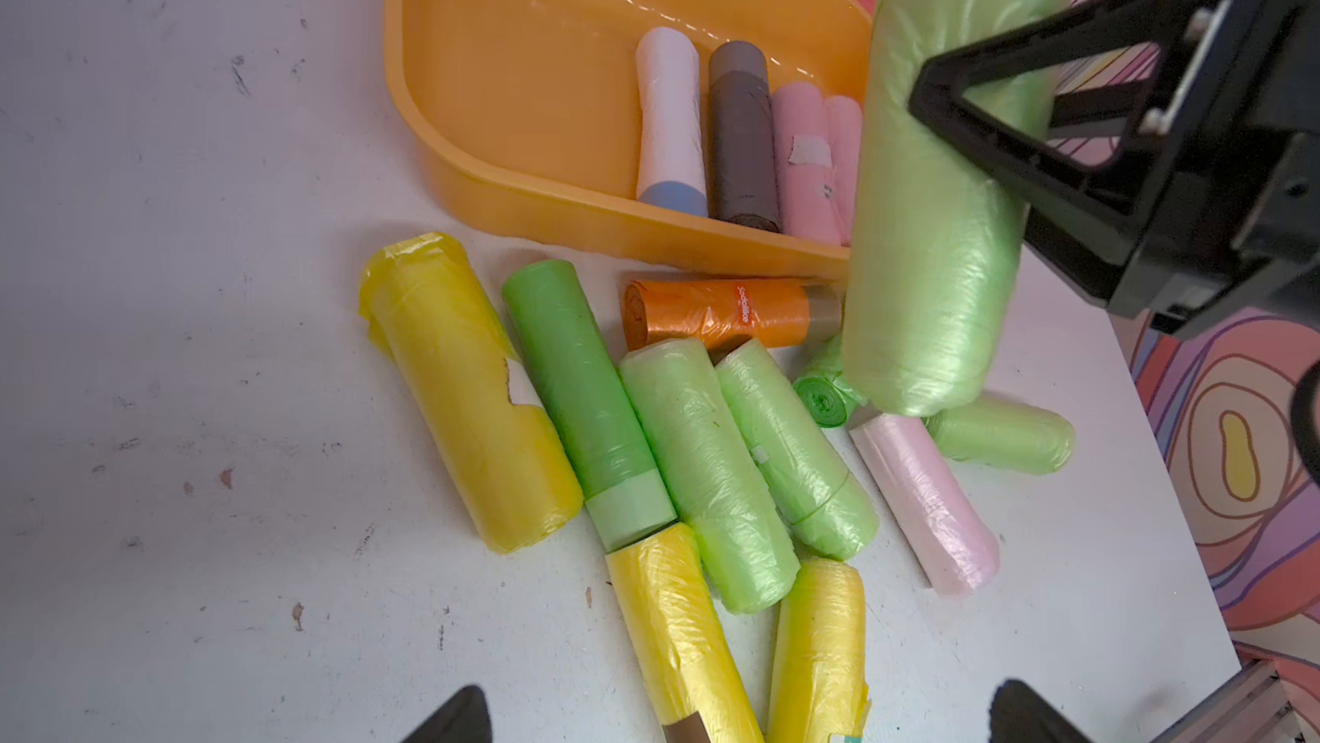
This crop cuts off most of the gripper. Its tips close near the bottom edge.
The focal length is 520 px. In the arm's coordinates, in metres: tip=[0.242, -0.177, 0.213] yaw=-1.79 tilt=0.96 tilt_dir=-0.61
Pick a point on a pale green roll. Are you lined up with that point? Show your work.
Pale green roll: at (931, 228)
Going straight down, the gripper lands at: (542, 674)
Error right in the picture: about 0.068 m
Error up in the picture: about 0.128 m
Picture right, in the arm's axes = (cos(yaw), sin(yaw)) = (cos(-1.79), sin(-1.79)) = (-0.217, -0.976)
Picture up, in the arm's axes = (-sin(yaw), cos(yaw)) = (0.976, -0.217)
Move = error right * picture right + error up * picture up = 0.068 * (-0.217, -0.976) + 0.128 * (0.976, -0.217) = (0.110, -0.094) m
Target = tip + move = (0.242, -0.177) + (0.110, -0.094) = (0.352, -0.271) m
Length of the move = sqrt(0.110^2 + (-0.094)^2) = 0.145 m
Lined up (within 0.02 m)? 0.145 >= 0.02, so no
